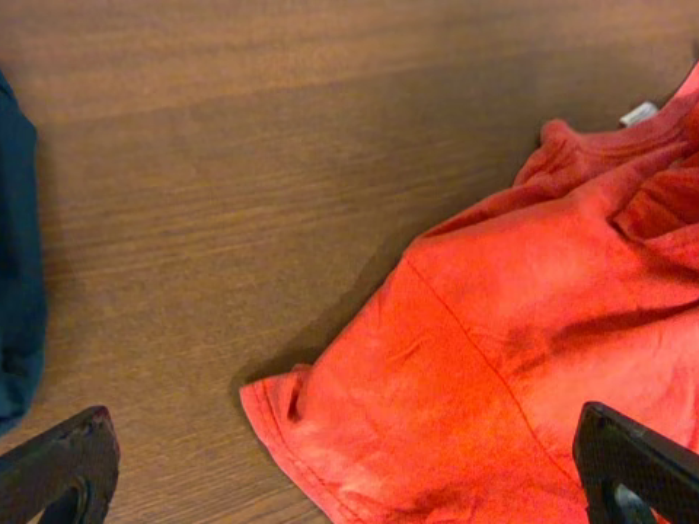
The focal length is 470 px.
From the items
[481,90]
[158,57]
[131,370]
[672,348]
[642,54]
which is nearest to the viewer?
[131,370]

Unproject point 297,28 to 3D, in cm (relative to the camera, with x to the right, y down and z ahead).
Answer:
(-3.7, -16.9, 34.0)

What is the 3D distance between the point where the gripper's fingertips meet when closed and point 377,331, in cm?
16.5

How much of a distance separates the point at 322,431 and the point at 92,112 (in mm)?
239

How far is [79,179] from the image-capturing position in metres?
0.279

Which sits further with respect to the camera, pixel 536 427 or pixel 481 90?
pixel 481 90

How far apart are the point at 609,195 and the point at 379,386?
19.6cm

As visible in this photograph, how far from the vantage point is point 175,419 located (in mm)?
245

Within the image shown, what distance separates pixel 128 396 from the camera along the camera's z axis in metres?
0.245

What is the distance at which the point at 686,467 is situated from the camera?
6.6cm

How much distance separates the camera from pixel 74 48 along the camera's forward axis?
0.307m

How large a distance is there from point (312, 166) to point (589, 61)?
0.809 feet

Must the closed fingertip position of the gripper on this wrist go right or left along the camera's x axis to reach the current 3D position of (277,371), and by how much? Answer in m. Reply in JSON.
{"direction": "left", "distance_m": 0.039}

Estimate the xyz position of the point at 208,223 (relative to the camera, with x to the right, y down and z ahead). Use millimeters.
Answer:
(-84, -23, 283)

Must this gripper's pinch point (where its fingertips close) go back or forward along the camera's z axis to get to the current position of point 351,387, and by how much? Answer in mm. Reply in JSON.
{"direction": "forward", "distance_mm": 151}

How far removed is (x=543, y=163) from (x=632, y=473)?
280 mm

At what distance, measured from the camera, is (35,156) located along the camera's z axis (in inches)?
11.00

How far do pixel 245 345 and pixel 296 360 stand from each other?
1.16 inches

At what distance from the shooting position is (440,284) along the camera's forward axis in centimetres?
27.3

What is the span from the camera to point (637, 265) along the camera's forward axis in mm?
299

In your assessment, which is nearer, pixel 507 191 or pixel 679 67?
pixel 507 191

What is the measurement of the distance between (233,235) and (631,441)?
0.241m

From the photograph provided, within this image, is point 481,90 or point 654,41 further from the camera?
point 654,41

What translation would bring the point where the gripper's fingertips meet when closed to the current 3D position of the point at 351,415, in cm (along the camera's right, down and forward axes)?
(0.2, 4.5, 14.6)

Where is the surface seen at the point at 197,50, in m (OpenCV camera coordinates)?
(-0.104, -0.145, 0.321)

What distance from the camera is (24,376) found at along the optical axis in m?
0.223

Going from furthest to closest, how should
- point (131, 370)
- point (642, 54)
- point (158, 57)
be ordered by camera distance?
point (642, 54) > point (158, 57) > point (131, 370)
